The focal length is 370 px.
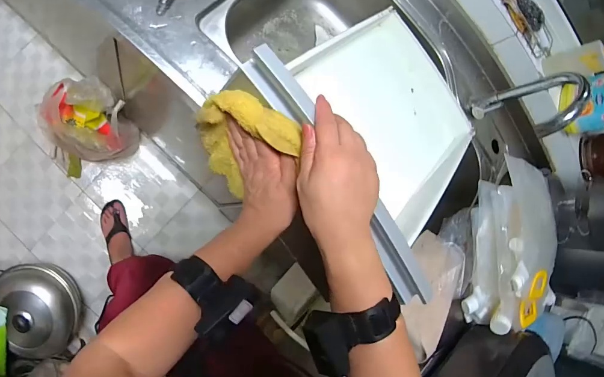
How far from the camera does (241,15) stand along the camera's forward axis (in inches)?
27.04

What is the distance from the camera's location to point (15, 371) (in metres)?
0.77

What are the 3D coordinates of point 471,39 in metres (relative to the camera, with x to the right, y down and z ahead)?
(0.404, -0.335, 0.741)

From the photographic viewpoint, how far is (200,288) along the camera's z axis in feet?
1.16

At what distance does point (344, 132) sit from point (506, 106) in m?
0.69

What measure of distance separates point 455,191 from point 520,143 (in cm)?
29.6

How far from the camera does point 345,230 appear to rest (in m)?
0.34

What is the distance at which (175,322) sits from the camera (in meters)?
0.33

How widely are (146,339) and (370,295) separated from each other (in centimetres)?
21.6

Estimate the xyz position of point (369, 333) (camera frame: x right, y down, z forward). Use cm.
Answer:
(7.0, 13.5, 33.5)

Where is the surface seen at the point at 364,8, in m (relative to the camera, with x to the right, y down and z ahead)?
(0.161, -0.402, 0.765)

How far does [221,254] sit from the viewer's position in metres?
0.38

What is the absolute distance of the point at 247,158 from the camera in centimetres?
44.2

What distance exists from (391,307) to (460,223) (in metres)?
0.42

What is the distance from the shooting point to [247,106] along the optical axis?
0.39m

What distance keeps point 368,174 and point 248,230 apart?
141mm

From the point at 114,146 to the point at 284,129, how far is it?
2.473 ft

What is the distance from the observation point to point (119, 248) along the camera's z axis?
3.554ft
